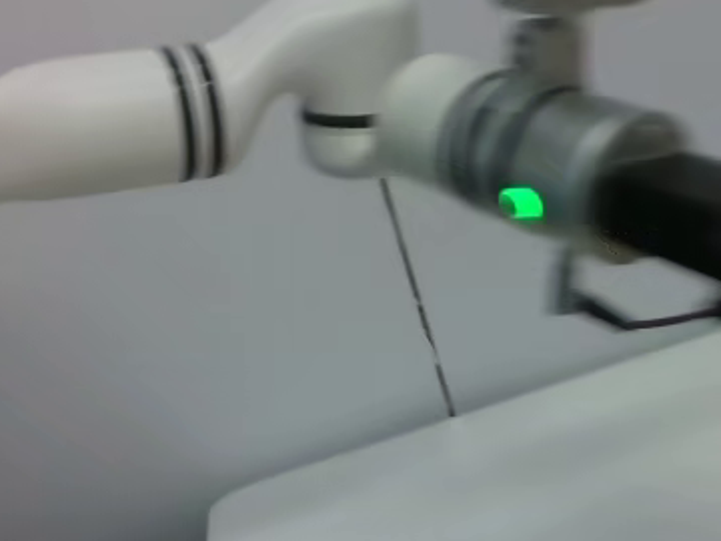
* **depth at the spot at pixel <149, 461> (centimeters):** 90.9
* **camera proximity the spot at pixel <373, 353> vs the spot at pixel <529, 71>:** spot at pixel <529, 71>
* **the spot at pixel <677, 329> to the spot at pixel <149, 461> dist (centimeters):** 41.9
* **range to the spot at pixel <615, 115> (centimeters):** 48.7
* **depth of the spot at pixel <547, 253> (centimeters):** 90.7
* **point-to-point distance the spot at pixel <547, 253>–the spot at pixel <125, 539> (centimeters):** 38.1
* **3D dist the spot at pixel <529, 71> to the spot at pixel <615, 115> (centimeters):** 5.9
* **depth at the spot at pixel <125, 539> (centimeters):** 92.1
